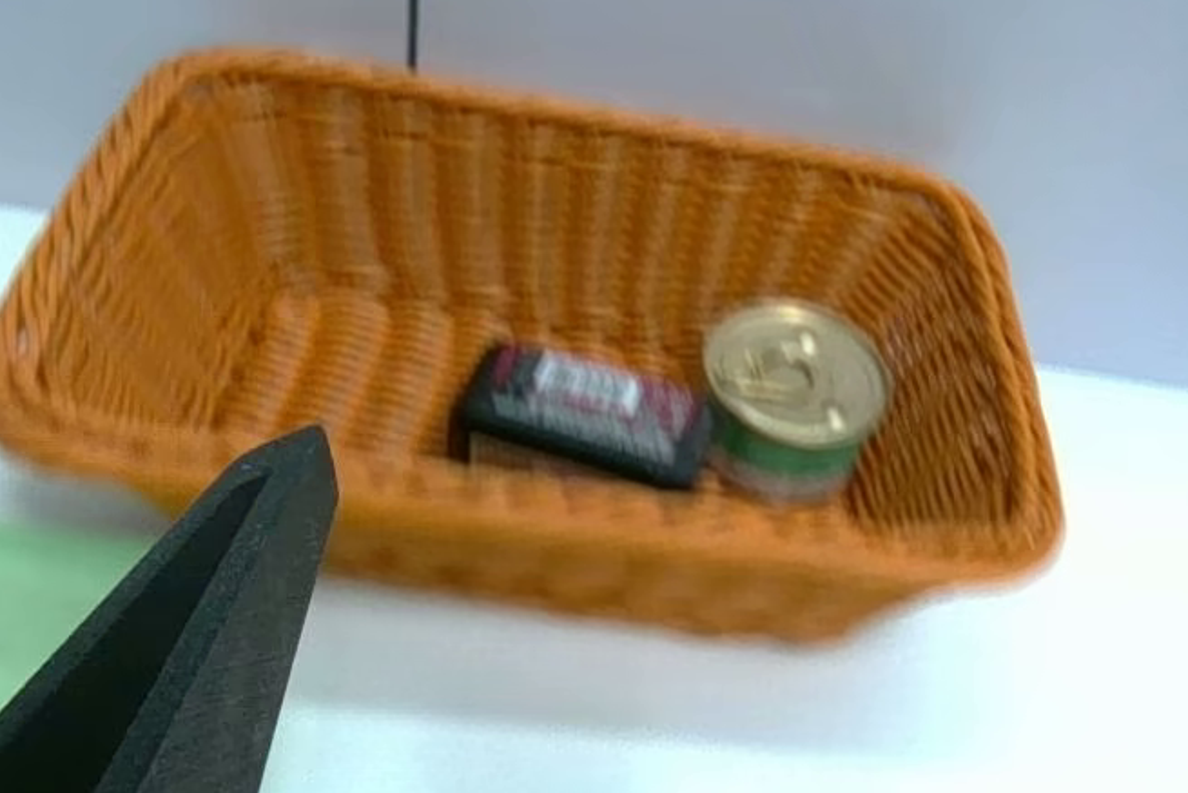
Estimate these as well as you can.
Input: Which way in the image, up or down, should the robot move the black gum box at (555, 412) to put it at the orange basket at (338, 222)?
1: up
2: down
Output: 1: up
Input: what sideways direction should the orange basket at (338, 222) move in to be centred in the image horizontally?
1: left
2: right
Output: 2: right
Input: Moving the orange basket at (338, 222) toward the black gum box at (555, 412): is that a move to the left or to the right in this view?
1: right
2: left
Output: 1: right
